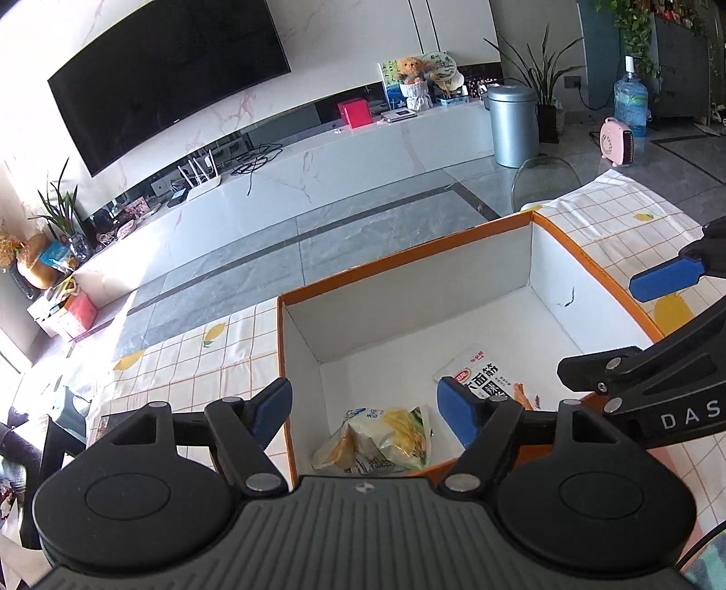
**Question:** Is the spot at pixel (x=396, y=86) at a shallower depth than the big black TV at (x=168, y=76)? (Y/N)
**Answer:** N

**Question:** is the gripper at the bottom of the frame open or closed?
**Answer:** It's open.

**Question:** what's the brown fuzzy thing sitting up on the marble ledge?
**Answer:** a teddy bear

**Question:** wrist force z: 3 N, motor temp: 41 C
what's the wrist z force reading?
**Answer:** 3 N

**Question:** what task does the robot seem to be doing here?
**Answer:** packing or unpacking items in a box

